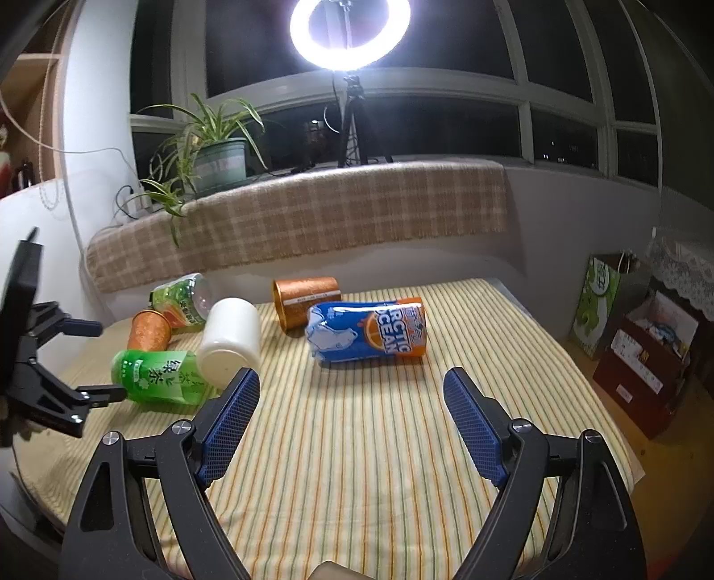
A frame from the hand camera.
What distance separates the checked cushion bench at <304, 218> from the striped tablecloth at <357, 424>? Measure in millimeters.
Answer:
328 millimeters
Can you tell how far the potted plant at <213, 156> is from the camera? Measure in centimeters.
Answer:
47.5 centimeters
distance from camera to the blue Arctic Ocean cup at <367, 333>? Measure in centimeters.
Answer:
27.4 centimeters
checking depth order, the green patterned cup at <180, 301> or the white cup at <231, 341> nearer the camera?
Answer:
the white cup
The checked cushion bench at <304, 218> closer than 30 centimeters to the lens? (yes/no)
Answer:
no
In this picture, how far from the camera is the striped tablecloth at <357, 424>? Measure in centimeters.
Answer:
22.9 centimeters
